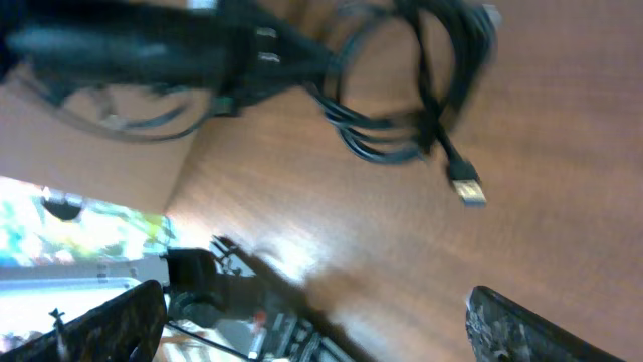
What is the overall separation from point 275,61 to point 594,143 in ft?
0.914

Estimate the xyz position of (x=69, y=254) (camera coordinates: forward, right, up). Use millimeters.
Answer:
(2325, -1792, -540)

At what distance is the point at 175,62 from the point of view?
21.2 cm

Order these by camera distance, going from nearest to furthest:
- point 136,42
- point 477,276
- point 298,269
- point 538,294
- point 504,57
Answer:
1. point 136,42
2. point 538,294
3. point 477,276
4. point 504,57
5. point 298,269

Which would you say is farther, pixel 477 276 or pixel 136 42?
pixel 477 276

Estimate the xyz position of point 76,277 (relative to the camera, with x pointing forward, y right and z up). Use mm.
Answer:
(330, -247, -99)

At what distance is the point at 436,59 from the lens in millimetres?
422

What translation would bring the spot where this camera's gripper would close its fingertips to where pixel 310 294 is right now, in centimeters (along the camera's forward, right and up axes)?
(35.8, -1.0, -12.4)

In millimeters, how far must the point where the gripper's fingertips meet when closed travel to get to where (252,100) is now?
198

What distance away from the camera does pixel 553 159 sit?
0.297 meters

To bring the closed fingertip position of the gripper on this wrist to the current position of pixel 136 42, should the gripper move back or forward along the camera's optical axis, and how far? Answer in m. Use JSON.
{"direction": "forward", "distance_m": 0.106}

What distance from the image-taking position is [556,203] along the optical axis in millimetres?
285

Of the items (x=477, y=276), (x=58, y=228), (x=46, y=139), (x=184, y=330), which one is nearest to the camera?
(x=477, y=276)

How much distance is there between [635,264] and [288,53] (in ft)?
0.996

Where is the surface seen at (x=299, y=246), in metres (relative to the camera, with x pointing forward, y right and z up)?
(0.494, -0.028, -0.101)

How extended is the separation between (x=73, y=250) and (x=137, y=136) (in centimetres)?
207.2

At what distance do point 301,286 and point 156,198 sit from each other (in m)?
0.626

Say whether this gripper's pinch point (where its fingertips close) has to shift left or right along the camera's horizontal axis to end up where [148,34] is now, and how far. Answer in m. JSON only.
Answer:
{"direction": "left", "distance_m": 0.106}

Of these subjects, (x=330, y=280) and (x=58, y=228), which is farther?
(x=58, y=228)

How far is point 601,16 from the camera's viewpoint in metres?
0.305

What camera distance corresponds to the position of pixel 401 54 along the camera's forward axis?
0.467 meters

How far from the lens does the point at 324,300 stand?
1.422ft

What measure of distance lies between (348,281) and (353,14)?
453 millimetres

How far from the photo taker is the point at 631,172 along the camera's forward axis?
257 mm

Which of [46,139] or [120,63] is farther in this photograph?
[46,139]

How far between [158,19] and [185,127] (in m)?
0.766

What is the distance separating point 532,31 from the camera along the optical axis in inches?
13.58
